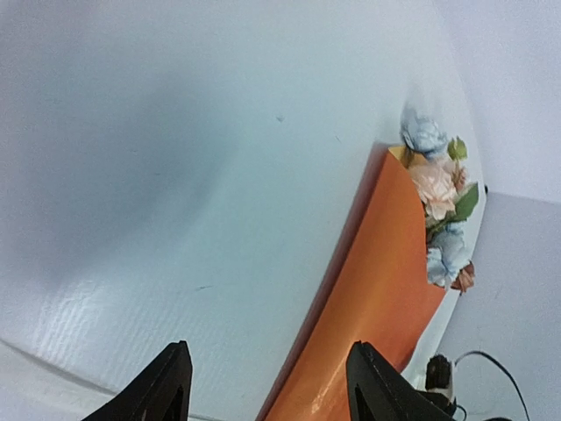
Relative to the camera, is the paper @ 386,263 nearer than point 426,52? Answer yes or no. yes
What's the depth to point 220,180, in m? Looks like 0.170 metres.
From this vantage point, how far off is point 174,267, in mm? 159 millimetres.
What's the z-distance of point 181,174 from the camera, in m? It's 0.153 metres away.
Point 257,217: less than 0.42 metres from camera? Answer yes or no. yes
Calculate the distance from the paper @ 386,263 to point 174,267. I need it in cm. Roughly 16.8 centimetres.
